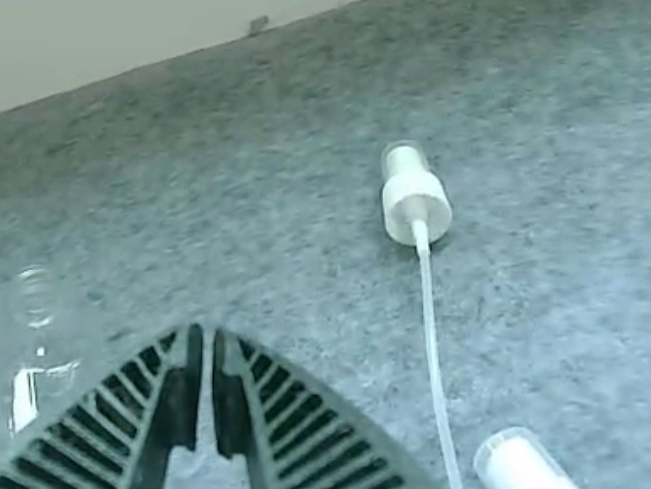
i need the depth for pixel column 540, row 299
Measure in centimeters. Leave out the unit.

24.7

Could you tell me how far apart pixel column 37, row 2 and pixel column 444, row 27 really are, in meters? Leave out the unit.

0.212

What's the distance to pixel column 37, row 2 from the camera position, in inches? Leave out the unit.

15.2

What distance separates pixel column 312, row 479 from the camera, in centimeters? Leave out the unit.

9.4

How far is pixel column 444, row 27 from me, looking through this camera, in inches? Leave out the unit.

14.9

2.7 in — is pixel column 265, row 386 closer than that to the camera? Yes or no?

No.

